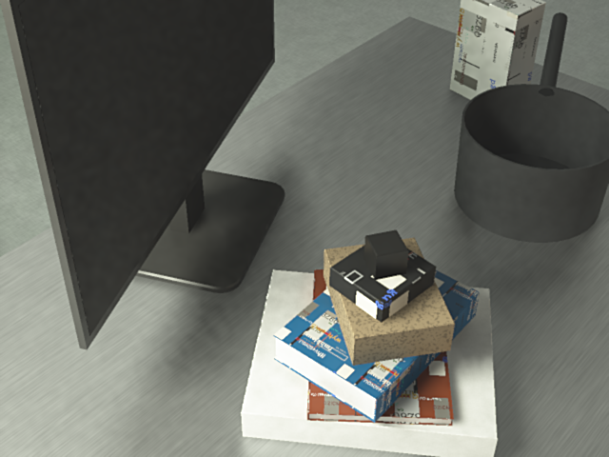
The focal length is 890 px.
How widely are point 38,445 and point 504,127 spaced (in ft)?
2.438

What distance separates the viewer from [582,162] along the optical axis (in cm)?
122.2

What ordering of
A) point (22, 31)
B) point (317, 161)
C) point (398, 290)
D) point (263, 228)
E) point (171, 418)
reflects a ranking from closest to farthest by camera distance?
point (22, 31), point (398, 290), point (171, 418), point (263, 228), point (317, 161)

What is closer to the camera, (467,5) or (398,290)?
(398,290)

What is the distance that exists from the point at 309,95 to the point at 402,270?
60.4 centimetres

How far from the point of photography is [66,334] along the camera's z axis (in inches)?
39.44

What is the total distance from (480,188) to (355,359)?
1.199 feet

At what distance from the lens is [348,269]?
86.6 cm

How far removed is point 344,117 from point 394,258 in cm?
54.6

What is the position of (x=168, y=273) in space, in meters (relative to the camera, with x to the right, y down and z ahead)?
(-0.163, 0.054, 1.066)

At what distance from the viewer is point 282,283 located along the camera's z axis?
1013mm

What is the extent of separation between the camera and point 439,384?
0.885m

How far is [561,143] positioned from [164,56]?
0.599 meters

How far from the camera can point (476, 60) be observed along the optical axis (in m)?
1.346

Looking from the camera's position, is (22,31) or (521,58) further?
(521,58)

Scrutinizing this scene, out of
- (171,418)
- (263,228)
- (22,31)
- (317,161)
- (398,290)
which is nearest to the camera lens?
(22,31)

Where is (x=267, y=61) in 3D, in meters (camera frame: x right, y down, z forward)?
(-0.053, -0.240, 1.277)

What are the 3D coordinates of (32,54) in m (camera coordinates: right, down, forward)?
(-0.208, -0.133, 0.680)

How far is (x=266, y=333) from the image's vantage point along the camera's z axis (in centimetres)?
95.2

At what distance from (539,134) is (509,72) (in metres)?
0.121

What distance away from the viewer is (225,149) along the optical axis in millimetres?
1283

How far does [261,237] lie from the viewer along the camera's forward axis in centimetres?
111.9
